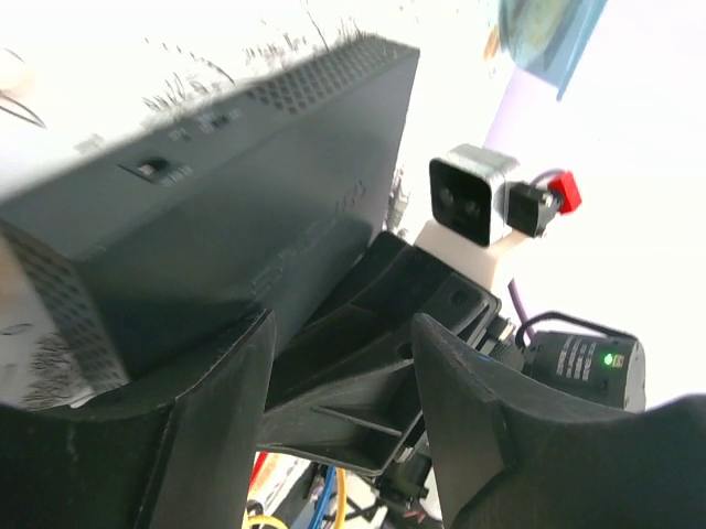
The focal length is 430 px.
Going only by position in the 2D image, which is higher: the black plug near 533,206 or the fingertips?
The black plug near 533,206 is higher in the 2D image.
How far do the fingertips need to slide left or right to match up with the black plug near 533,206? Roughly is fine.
Probably 9 cm to the right.
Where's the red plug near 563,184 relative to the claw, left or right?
The red plug near 563,184? right.
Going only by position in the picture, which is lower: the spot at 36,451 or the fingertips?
The spot at 36,451 is lower in the picture.
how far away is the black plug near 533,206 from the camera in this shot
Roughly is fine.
About 20 cm.
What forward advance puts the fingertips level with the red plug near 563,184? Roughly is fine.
8 cm ahead.
